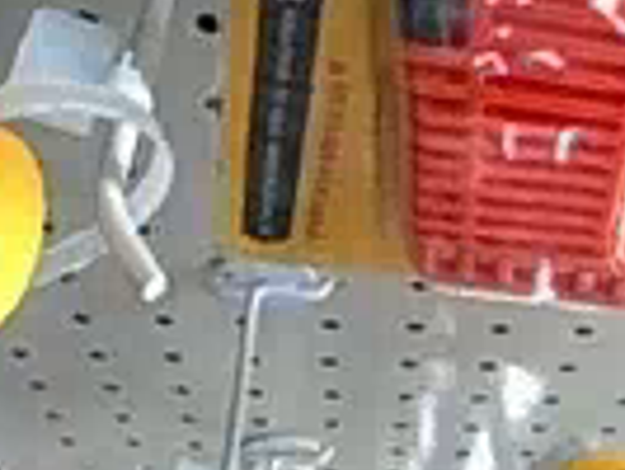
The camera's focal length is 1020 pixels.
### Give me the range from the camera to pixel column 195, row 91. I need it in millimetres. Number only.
255

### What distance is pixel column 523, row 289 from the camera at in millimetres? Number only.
160

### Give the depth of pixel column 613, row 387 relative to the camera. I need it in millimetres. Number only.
390

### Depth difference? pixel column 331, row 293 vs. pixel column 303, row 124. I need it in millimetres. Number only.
189

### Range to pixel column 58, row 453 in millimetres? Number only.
466

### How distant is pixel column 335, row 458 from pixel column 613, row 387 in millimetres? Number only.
131

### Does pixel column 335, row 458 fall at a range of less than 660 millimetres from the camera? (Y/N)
Y.

